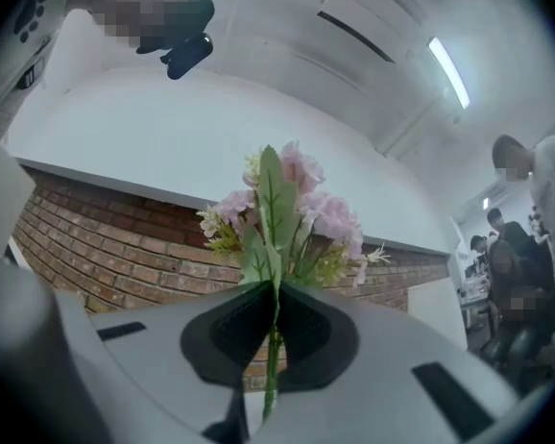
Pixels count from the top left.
**How far away does the pink flowers at (287, 208) sit from the point where this was shot?
A. 10.9 centimeters
B. 22.5 centimeters**
A.

**What's the distance from my viewpoint to the surface at (252, 234)?
A. 12.6 centimeters
B. 20.5 centimeters**
A.

**Please tell me whether the surface at (391, 168) or the surface at (237, 332) is farther from the camera.
A. the surface at (237, 332)
B. the surface at (391, 168)**
B.

**Find the distance between the surface at (238, 308) and the camera.
A. 7.1 centimeters
B. 14.5 centimeters**
A.

**Measure how far the pink flowers at (287, 208) and the surface at (252, 234) are from each other.
A. 2.2 centimeters
B. 7.7 centimeters
C. 1.2 centimeters
D. 4.1 centimeters**
D.

**Find the depth of the surface at (402, 227).
A. 94.5 centimeters
B. 26.8 centimeters
C. 40.8 centimeters
D. 62.1 centimeters**
A.

**Camera-to-surface at (358, 106) range?
A. 142.3 centimeters
B. 468.2 centimeters
C. 849.3 centimeters
D. 258.1 centimeters**
A.

